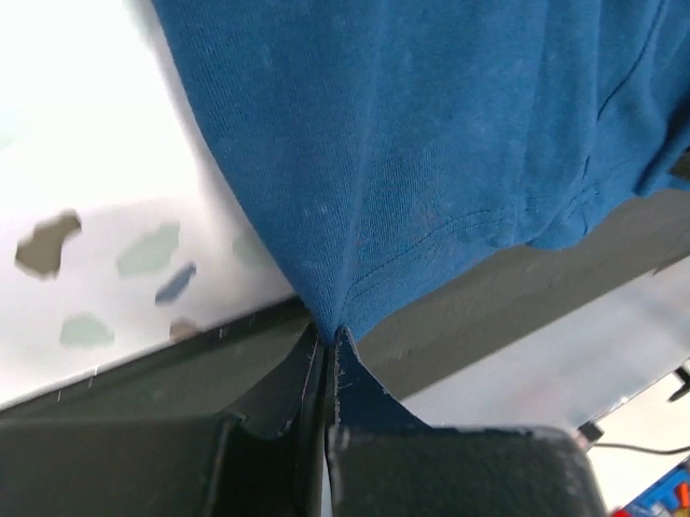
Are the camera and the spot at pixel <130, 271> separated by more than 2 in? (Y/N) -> Y
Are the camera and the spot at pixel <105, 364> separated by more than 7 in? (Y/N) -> N
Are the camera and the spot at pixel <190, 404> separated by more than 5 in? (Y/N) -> Y
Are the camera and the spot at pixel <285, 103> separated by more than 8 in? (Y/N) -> N
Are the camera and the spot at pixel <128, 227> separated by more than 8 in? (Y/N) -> N
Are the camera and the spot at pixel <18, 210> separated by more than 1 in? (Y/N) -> Y
